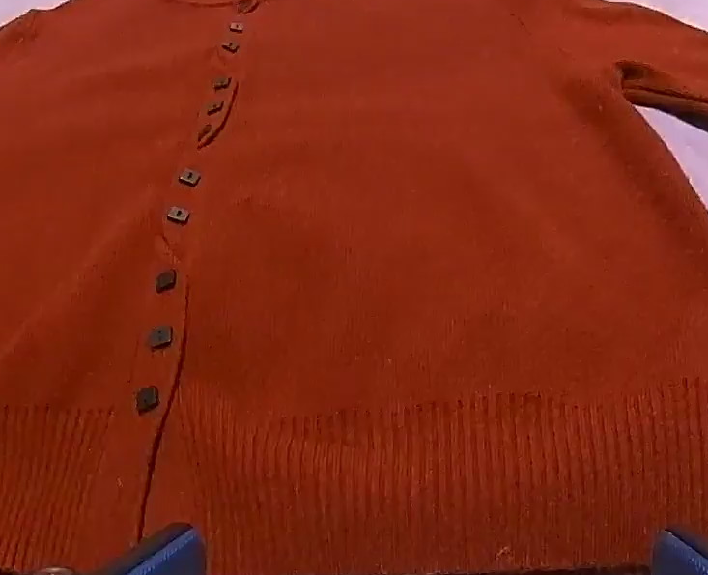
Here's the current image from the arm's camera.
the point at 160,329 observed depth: 277 mm
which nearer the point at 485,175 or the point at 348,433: the point at 348,433
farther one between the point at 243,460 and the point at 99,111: the point at 99,111
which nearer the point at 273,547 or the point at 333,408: the point at 273,547
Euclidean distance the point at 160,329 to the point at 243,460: 71 mm
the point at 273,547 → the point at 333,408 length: 56 mm
